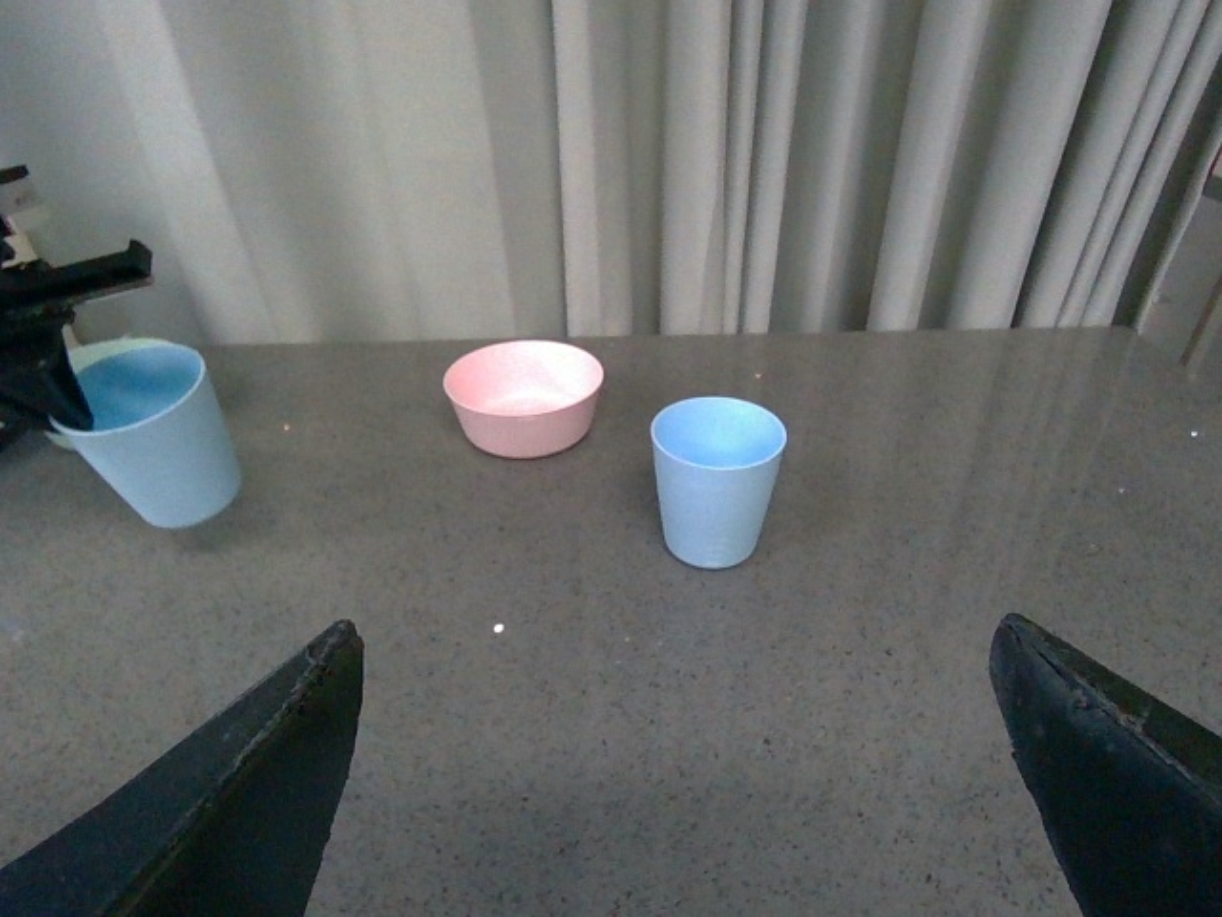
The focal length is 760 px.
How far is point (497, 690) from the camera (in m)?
0.383
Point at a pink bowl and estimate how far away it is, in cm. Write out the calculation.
Pixel: (524, 396)
Endpoints: (449, 399), (596, 399)
Apparent size = 596 − 449 = 147 px
Actual size ≈ 11.3 cm
Distance from the camera = focal length × actual size / apparent size = 760 × 11.3 / 147 = 58.4 cm
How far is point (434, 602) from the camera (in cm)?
43.7
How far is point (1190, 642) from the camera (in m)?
0.406
